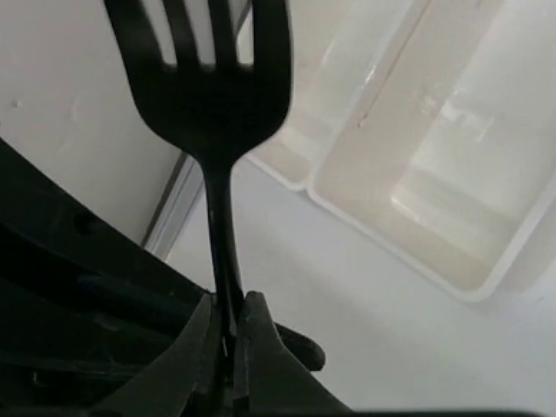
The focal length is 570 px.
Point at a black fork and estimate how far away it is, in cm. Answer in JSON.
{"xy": [217, 112], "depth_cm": 11.3}
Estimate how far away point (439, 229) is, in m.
0.404
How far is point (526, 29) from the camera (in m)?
0.386
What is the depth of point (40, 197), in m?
0.157
